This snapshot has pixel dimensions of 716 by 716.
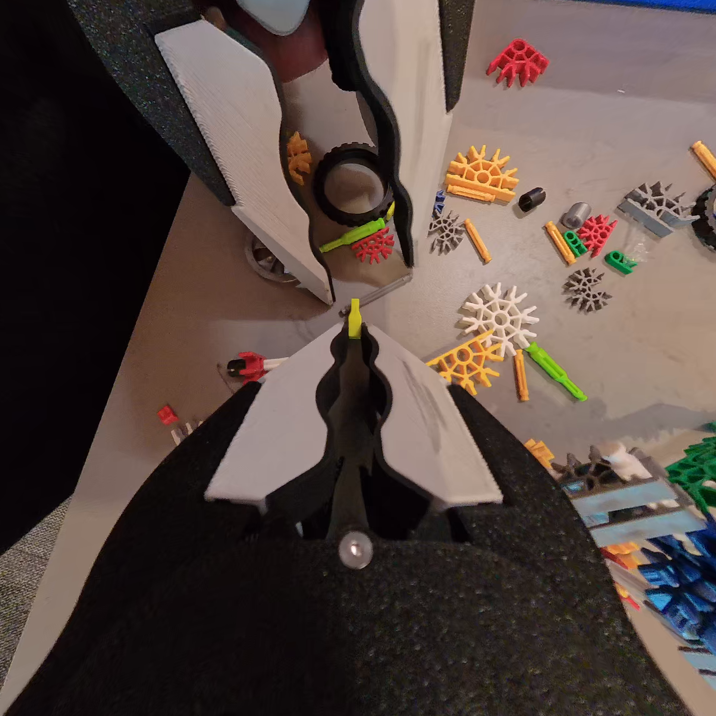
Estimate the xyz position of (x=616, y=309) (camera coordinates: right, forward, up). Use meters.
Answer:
(0.134, 0.156, 0.025)

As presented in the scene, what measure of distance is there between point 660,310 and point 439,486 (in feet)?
0.570

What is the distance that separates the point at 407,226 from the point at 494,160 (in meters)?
0.079

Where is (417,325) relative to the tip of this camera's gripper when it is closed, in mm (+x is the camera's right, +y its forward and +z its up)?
(31, 4, 2)

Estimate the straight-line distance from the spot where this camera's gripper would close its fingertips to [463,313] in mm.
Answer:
55

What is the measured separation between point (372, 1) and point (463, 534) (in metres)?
0.131

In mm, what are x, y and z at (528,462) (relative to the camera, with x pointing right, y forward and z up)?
(41, 72, -25)

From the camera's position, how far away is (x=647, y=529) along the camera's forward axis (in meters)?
0.081

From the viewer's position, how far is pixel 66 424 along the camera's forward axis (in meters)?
0.144

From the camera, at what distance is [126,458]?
149mm

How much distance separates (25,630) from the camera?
13.9cm

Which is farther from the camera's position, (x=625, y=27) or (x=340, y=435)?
(x=625, y=27)

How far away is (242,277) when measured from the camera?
159mm

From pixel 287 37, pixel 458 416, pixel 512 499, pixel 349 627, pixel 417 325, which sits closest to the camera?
pixel 349 627

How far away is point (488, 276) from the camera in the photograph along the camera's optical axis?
0.159 metres

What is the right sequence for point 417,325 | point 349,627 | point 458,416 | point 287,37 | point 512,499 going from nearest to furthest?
1. point 349,627
2. point 512,499
3. point 458,416
4. point 287,37
5. point 417,325

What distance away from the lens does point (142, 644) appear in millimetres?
41

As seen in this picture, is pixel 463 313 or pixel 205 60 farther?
pixel 463 313

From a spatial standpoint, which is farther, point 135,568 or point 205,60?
point 205,60

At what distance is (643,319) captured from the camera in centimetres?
15.5

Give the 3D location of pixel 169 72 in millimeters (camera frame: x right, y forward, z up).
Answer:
(-48, 77, 73)

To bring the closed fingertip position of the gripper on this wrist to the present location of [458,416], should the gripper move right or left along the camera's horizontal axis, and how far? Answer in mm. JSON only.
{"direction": "right", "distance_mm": 28}

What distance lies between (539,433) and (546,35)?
226 mm

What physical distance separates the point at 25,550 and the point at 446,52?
133.6cm

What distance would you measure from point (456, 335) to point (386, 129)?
0.094 metres

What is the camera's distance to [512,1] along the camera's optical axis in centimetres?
17.6

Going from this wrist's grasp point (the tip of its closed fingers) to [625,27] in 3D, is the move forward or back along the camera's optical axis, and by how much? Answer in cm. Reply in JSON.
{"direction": "forward", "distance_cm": 2.1}
